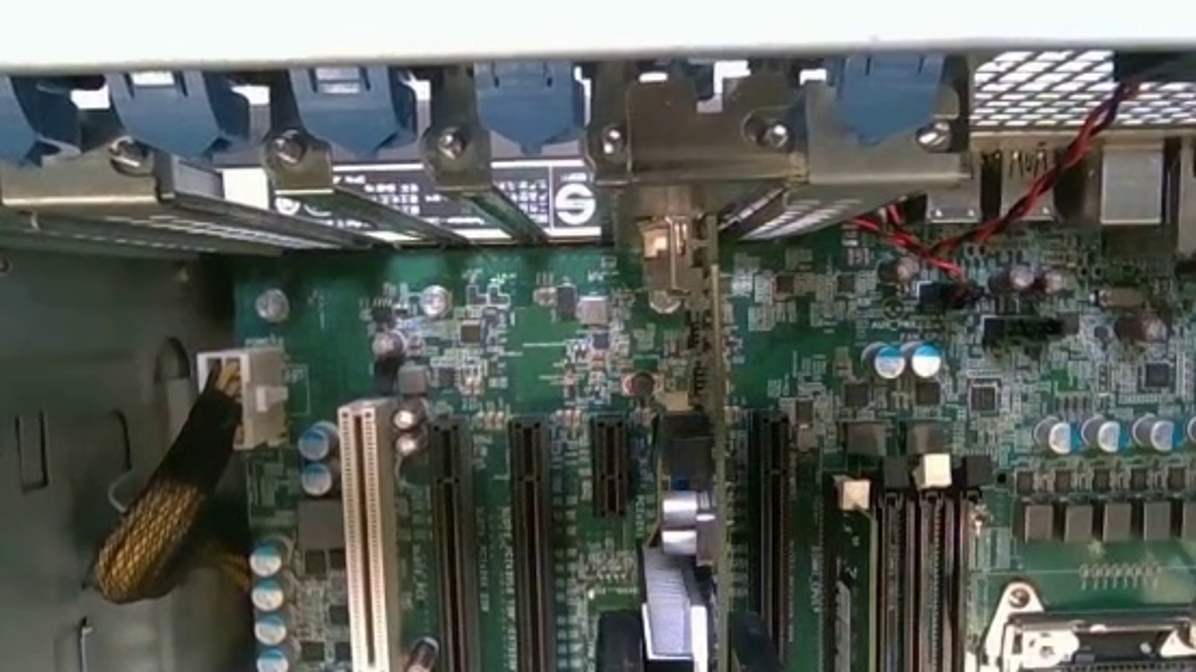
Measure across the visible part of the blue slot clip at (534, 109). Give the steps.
Real size ≈ 1.3 cm
Edges: (479, 109), (587, 109)
Apparent size = 587 - 479 = 108 px
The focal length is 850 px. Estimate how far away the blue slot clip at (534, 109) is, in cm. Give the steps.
Distance from the camera = focal length · real size / apparent size = 850 · 1.3 / 108 = 10.2 cm
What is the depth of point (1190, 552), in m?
0.225
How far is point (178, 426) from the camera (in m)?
0.204
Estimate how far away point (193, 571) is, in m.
0.205
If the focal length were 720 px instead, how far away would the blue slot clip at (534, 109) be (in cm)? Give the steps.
Distance from the camera = focal length · real size / apparent size = 720 · 1.3 / 108 = 8.7 cm
